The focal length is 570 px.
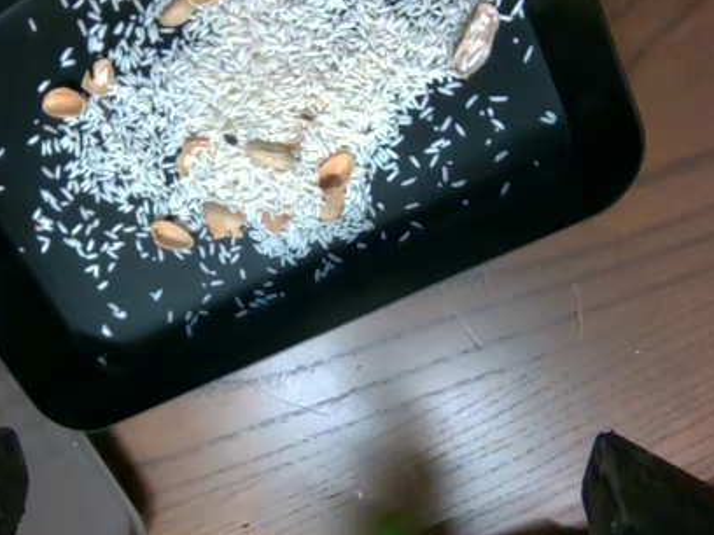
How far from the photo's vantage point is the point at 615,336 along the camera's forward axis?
27.8cm

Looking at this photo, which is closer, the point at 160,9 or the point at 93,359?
the point at 160,9

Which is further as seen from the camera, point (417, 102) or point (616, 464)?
point (417, 102)

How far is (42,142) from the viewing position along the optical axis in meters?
0.242

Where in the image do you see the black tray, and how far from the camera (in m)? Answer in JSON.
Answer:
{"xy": [583, 119], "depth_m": 0.235}

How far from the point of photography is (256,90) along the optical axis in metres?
0.231

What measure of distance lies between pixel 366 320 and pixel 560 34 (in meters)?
0.144

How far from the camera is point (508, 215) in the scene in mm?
247

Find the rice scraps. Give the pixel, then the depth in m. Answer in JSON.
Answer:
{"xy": [303, 104], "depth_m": 0.234}

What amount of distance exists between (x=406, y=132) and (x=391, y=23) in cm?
4.3

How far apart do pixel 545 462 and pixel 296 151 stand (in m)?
0.202

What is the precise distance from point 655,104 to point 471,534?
0.232 metres

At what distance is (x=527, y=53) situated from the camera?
0.766 feet

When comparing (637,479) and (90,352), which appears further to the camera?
(90,352)

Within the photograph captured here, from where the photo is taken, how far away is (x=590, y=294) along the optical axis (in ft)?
0.888

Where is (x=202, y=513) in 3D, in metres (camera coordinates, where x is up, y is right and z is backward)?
(-0.139, -0.087, -0.311)

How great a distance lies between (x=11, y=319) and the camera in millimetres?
244

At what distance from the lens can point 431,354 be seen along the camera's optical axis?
0.280 m

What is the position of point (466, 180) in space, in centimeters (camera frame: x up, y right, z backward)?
(3.7, 4.6, -25.0)
